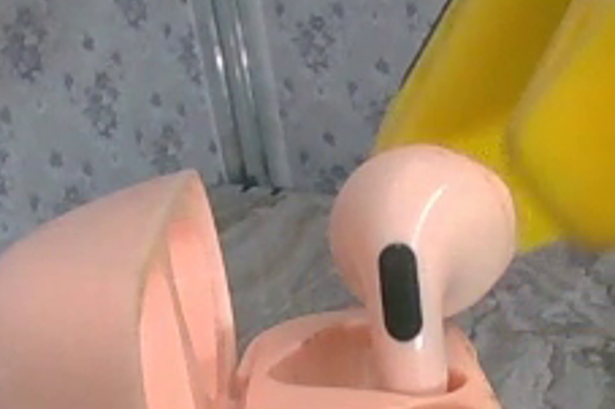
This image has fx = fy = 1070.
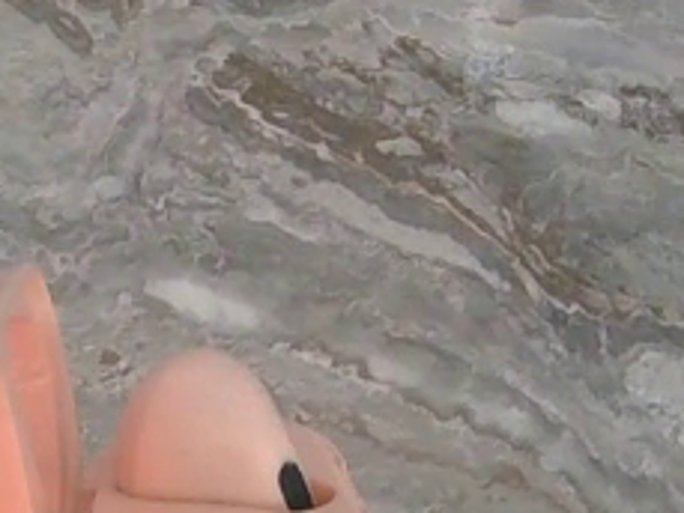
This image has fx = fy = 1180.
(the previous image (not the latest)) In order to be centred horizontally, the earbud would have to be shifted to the left.
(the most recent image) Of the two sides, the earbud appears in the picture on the left.
